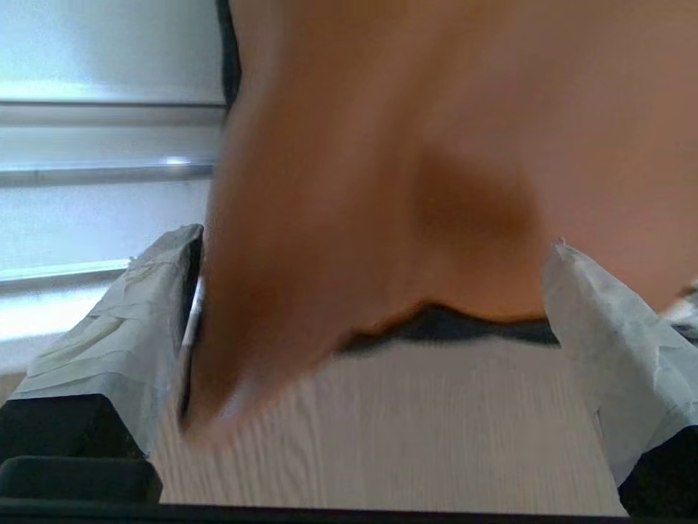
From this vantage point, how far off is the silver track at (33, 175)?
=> 18.2 centimetres
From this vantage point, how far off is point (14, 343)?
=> 17.9 centimetres
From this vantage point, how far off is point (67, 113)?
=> 18.7 centimetres
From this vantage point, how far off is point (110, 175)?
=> 19.3 centimetres
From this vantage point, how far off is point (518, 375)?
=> 36.8 centimetres
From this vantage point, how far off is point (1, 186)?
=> 17.8 centimetres
